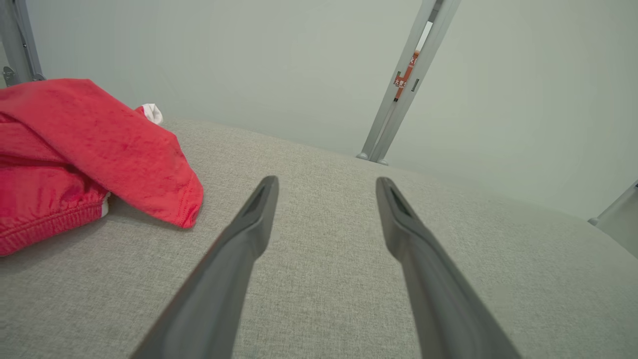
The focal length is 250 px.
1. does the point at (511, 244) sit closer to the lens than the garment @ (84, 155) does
No
